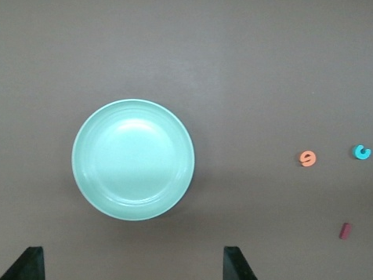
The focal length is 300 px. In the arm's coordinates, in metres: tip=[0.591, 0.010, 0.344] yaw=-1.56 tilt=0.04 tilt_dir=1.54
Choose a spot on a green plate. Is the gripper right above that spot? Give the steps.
Green plate: at (133, 159)
Where the gripper would land: (156, 157)
Gap right in the image: about -0.039 m
Gap up in the image: about -0.004 m
Image right, in the arm's axes = (cos(yaw), sin(yaw)) = (cos(-1.56), sin(-1.56)) = (0.011, -1.000)
Image up, in the arm's axes = (-sin(yaw), cos(yaw)) = (1.000, 0.011)
Move = gap right * image right + gap up * image up = -0.039 * (0.011, -1.000) + (-0.004) * (1.000, 0.011) = (-0.004, 0.039) m
New position = tip + move = (0.591, 0.010) + (-0.004, 0.039) = (0.587, 0.049) m
Length of the move = sqrt((-0.004)^2 + 0.039^2) = 0.039 m
Lined up (within 0.02 m)? 0.039 >= 0.02, so no
